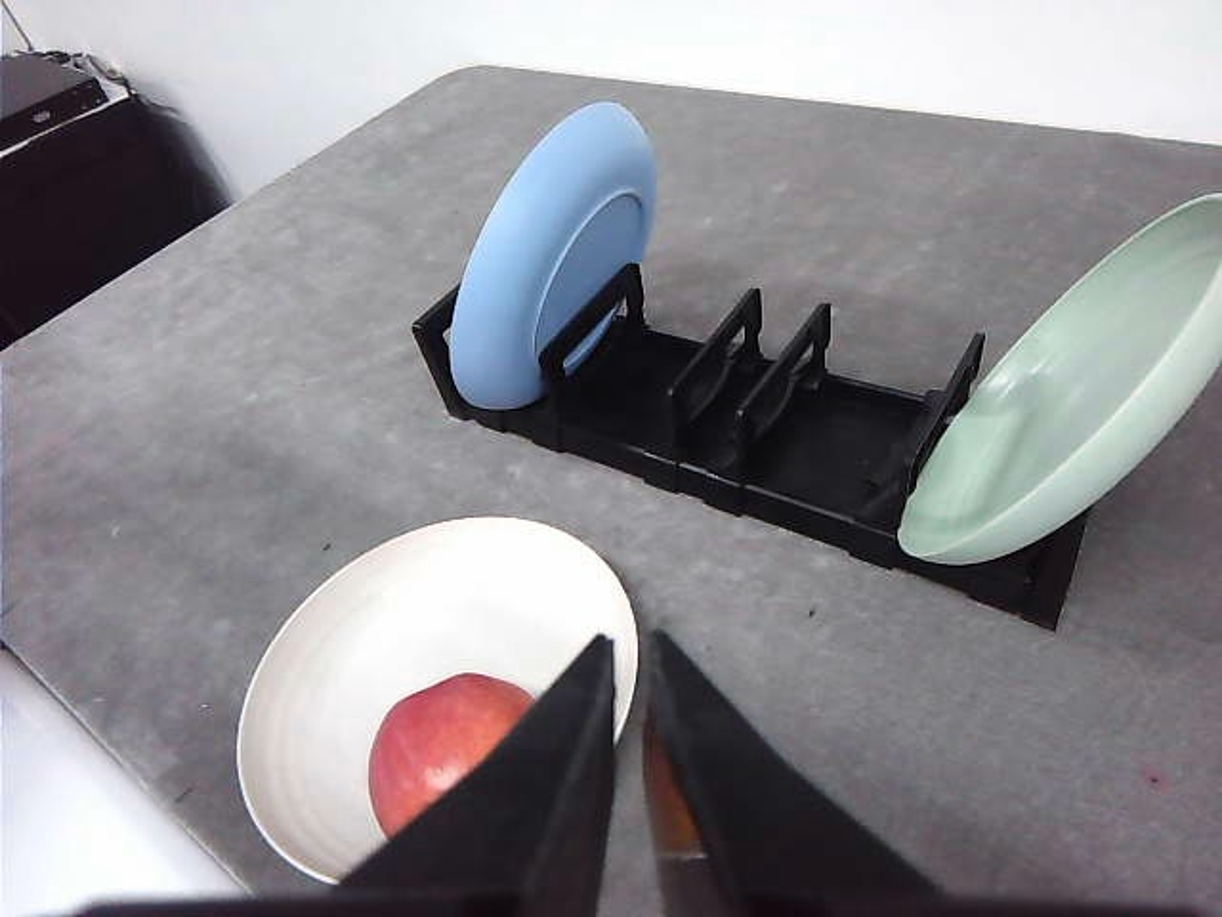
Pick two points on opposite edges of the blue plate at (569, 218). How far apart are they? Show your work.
Real size: about 18.4 cm
Edge pixels: (455, 383), (642, 128)
Apparent size = sqrt((642 - 455)^2 + (383 - 128)^2) = 316 px
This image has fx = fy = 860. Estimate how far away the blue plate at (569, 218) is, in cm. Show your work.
Distance from the camera = focal length * real size / apparent size = 860 * 18.4 / 316 = 50.1 cm
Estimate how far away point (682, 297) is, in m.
0.662
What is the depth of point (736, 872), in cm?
6.1
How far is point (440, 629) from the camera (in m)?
0.478
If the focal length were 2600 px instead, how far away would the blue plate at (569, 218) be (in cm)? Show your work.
Distance from the camera = focal length * real size / apparent size = 2600 * 18.4 / 316 = 151.4 cm
